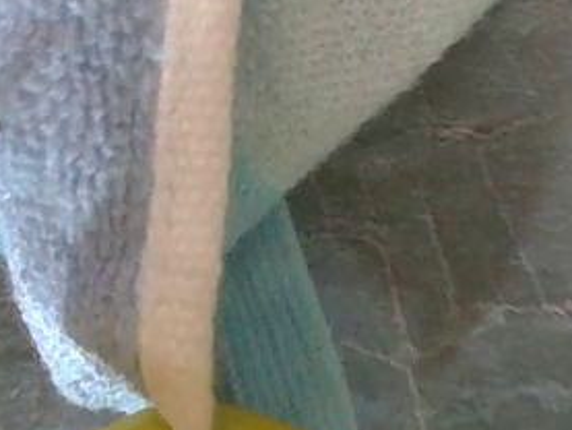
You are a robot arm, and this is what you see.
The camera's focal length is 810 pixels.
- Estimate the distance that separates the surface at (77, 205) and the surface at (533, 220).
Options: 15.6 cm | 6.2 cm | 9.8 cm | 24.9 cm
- 6.2 cm
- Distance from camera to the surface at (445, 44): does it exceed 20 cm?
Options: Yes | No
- No
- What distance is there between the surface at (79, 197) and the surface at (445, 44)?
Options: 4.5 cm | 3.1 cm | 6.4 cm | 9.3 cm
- 4.5 cm
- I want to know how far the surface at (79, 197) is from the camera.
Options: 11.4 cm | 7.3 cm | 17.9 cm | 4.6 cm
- 7.3 cm
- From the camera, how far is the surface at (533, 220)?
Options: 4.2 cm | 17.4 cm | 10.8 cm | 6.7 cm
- 10.8 cm
